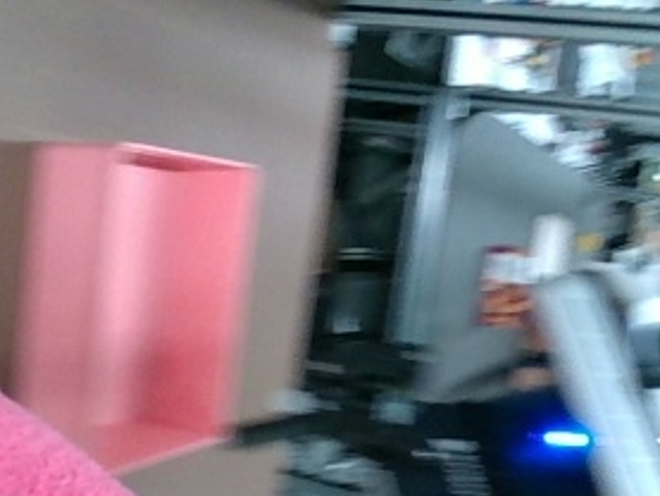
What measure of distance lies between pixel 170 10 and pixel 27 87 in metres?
0.222

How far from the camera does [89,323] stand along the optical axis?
2.823ft

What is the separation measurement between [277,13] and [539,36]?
338mm

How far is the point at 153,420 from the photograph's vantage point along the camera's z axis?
1.043 metres

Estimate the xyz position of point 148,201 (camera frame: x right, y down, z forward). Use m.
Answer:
(-0.193, -0.048, 1.002)

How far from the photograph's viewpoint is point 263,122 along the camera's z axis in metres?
1.198

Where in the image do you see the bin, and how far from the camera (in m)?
[146,294], 1.021 m

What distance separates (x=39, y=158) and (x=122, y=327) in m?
0.221

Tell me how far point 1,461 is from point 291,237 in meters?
1.147

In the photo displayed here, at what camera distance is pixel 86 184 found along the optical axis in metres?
0.842

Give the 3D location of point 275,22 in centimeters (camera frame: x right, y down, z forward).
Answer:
(-6.8, -28.1, 119.8)

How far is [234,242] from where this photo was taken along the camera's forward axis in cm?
100.8

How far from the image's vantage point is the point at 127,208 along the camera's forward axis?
3.198 ft

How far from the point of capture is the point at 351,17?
4.321 ft

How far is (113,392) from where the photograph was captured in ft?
3.233
